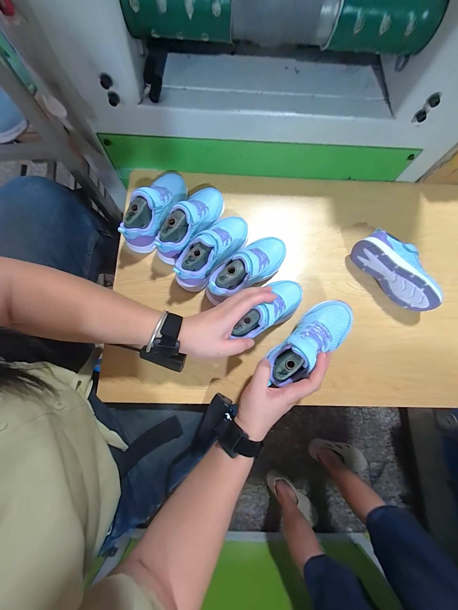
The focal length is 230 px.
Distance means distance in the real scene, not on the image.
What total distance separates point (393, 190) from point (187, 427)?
64.9 cm

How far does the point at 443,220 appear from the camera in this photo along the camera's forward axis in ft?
1.61

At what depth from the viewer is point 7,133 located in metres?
0.38

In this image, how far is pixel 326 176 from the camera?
1.643 feet

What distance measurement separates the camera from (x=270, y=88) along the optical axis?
1.286 ft

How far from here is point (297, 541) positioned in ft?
2.27

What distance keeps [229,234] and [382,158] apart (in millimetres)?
355

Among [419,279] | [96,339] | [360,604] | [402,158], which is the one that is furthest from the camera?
[360,604]

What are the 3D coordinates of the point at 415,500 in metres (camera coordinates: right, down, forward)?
(0.812, 0.853, 0.990)

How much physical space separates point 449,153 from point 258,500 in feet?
4.27

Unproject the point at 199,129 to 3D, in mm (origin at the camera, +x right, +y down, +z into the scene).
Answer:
(-53, -312, 403)

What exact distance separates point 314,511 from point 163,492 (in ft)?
3.16

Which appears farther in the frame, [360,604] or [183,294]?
[360,604]

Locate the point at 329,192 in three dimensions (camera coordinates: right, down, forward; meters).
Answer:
(0.221, -0.247, 0.499)

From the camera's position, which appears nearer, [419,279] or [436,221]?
[419,279]

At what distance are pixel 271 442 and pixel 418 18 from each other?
129.4 centimetres

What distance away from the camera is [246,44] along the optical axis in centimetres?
40.6

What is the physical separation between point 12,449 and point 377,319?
0.52 metres

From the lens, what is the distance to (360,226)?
0.48 m

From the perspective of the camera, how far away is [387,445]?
42.45 inches

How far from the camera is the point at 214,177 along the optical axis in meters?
0.50

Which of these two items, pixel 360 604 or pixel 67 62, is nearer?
pixel 67 62

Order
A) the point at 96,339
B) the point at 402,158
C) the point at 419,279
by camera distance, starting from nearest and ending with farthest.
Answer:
1. the point at 96,339
2. the point at 419,279
3. the point at 402,158
